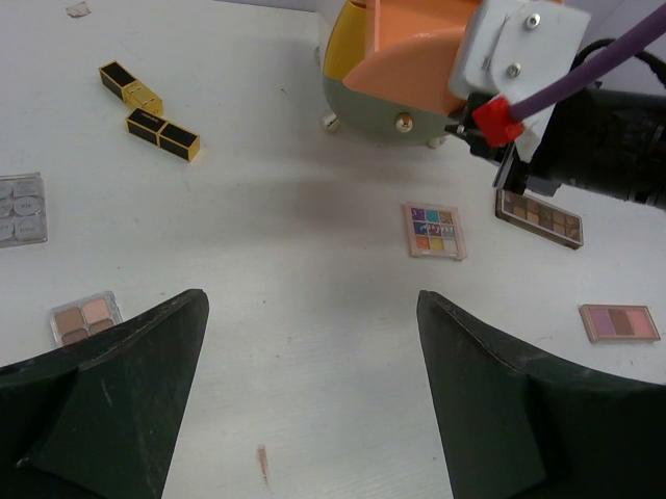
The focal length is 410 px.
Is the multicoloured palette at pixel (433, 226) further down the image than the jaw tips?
no
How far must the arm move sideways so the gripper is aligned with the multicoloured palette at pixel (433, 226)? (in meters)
right 0.135
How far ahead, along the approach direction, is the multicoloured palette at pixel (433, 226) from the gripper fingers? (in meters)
0.261
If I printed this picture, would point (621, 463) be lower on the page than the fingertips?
yes
